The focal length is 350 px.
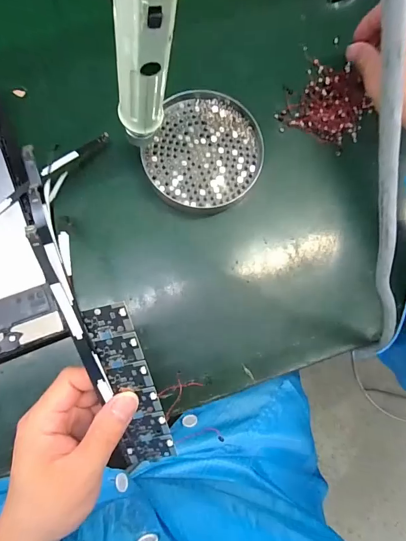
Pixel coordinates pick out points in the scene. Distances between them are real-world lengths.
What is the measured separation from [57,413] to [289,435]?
1.147 ft

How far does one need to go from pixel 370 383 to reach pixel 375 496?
0.318m

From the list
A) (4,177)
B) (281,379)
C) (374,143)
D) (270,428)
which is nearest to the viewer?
(4,177)

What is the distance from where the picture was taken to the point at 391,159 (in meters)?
0.166

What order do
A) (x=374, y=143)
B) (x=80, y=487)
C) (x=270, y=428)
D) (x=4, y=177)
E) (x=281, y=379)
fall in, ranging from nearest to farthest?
(x=80, y=487) < (x=4, y=177) < (x=374, y=143) < (x=270, y=428) < (x=281, y=379)

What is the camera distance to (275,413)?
1.552 feet

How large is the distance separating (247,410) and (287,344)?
0.614 feet

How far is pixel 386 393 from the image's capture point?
103.0cm

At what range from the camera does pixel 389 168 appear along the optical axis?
17.0 cm

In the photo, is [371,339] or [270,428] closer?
[371,339]

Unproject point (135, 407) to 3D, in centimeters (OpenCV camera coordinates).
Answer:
(-4.6, 9.4, 23.0)

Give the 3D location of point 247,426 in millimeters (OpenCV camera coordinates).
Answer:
(59, 210, 457)

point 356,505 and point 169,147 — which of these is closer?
point 169,147

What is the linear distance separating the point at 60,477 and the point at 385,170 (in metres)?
0.249

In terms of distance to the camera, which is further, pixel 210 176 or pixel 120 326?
pixel 210 176

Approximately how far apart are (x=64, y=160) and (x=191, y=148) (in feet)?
0.384

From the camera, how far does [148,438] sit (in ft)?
0.808

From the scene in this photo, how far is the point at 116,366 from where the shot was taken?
8.82 inches

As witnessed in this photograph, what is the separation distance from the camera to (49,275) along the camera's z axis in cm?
19.6

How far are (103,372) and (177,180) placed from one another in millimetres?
191

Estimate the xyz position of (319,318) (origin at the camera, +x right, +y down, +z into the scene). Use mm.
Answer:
(112, 48, 340)

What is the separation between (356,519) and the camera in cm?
100.3

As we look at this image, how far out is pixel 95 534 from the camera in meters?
0.310
